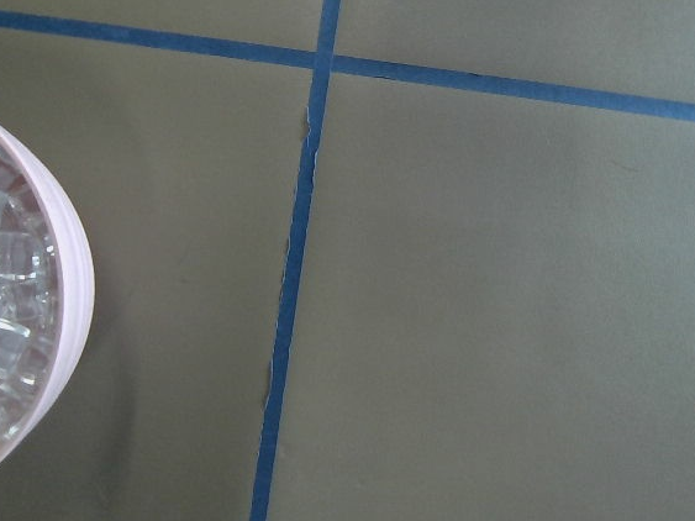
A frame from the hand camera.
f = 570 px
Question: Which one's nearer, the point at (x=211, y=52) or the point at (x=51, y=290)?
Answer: point at (x=51, y=290)

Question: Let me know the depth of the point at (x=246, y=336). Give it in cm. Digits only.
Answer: 33.9

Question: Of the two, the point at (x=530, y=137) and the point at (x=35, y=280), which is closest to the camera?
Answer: point at (x=35, y=280)

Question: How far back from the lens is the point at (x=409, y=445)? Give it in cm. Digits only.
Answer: 33.8

